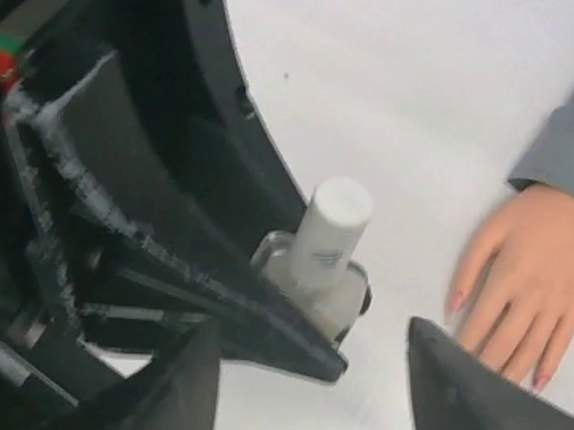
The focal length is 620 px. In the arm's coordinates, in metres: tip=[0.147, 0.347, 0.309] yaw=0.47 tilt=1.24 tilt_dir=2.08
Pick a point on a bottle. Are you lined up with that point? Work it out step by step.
Bottle: pixel (321, 253)
Going straight down, the gripper lands at: (329, 359)
Offset right in the picture ≈ 0.002 m
Offset up in the picture ≈ 0.020 m
Picture right, in the arm's axes = (cos(yaw), sin(yaw)) = (cos(0.47), sin(0.47)) = (0.892, 0.453)
Picture up, in the arm's axes = (-sin(yaw), cos(yaw)) = (-0.453, 0.892)
Move = offset right × picture right + offset up × picture up = 0.002 × (0.892, 0.453) + 0.020 × (-0.453, 0.892) = (-0.007, 0.019) m
Goal = tip + move = (0.147, 0.347) + (-0.007, 0.019) = (0.140, 0.366) m
Length of the move = √((-0.007)² + 0.019²) = 0.02025 m
Lined up (within 0.02 m)? 0.02025 ≥ 0.02, so no
